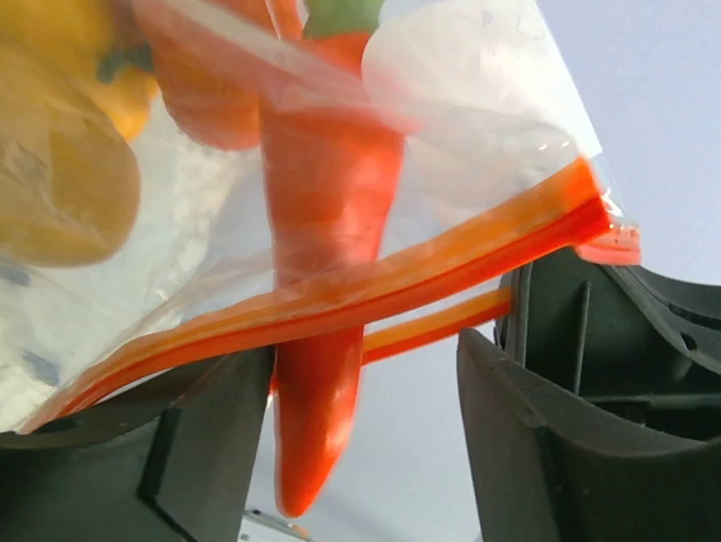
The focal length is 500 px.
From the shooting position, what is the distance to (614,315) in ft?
0.560

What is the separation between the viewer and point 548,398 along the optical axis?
87 mm

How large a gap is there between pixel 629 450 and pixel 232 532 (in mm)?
88

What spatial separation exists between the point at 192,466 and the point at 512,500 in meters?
0.055

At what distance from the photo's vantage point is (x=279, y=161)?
0.451ft

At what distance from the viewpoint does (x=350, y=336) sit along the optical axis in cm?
13.5

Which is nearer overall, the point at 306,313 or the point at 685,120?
the point at 306,313

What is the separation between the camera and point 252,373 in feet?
0.406

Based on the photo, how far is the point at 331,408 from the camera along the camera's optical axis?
0.447ft

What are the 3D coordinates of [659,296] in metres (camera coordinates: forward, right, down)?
(0.188, 0.116, 0.010)

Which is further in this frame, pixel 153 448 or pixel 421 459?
pixel 421 459

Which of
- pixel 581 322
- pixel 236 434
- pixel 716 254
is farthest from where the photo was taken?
pixel 716 254

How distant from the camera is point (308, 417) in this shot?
0.136 m

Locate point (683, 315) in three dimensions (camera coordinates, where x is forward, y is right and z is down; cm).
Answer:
(19.0, 12.7, 1.8)

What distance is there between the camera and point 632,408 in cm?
18.4

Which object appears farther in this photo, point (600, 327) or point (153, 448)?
point (600, 327)

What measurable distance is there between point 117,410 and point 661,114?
1.911 feet

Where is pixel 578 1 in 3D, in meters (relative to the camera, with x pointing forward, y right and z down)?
(0.465, 0.209, -0.257)

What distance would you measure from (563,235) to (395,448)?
27.18 inches

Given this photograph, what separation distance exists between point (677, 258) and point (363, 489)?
22.18 inches

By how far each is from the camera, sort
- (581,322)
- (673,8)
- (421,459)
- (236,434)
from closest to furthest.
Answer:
1. (236,434)
2. (581,322)
3. (673,8)
4. (421,459)

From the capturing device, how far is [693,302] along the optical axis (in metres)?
0.194

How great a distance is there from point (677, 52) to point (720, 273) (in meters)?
0.263
